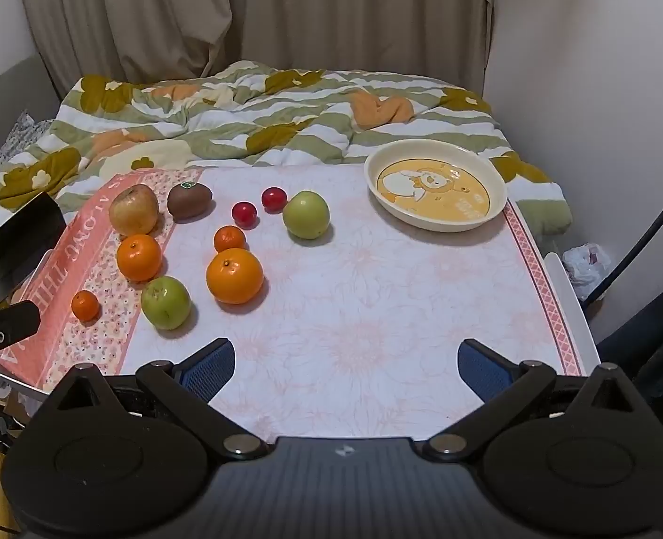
If you measured from the camera, would the spot at (565,101) or the spot at (541,163) be closer? Answer: The spot at (565,101) is in front.
How far is the spot at (222,36) located from the spot at (308,515)? Answer: Somewhere around 1550 millimetres.
So how far away from us is the spot at (101,274) in this picture? Answer: Around 386 millimetres.
Looking at this photo, what's the depth of the spot at (306,425)? Answer: I'd say 276 millimetres.
Camera-to-spot at (308,515) range? Answer: The spot at (308,515) sits about 41 millimetres away.
